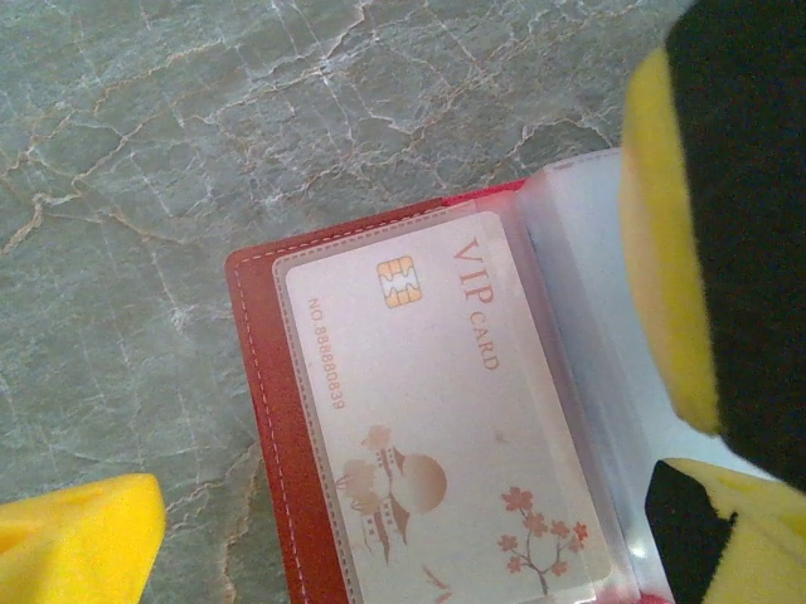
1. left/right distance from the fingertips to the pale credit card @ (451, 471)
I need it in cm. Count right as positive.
+1.1
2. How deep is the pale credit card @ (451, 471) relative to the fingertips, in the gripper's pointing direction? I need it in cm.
1.4
